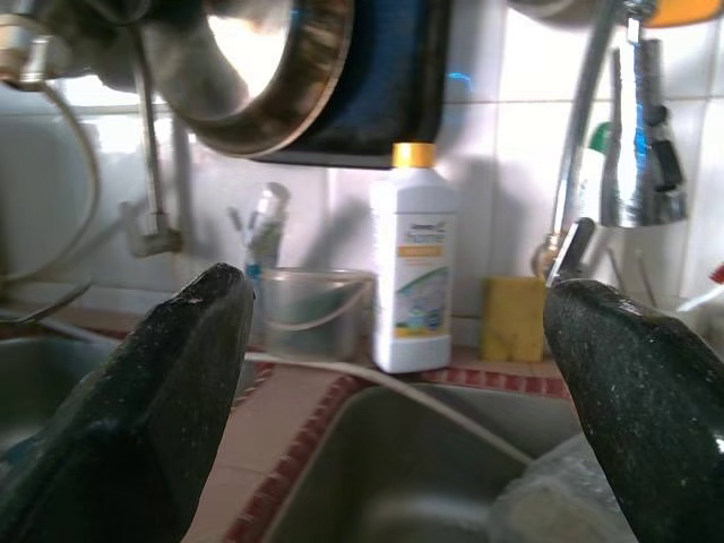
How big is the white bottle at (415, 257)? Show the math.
Physical size ≈ 22.1 cm
Opposite edges: (414, 143), (417, 370)
Size in pixels = √((417 - 414)² + (370 - 143)²) = 227 px
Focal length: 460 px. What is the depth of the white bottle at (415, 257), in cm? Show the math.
Distance from the camera = focal length × physical size / size in pixels = 460 × 22.1 / 227 = 44.8 cm
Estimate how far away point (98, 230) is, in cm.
62.2
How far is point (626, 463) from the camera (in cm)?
7.2
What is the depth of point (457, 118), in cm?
48.9
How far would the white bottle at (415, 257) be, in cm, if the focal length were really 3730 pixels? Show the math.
Distance from the camera = focal length × physical size / size in pixels = 3730 × 22.1 / 227 = 363.1 cm
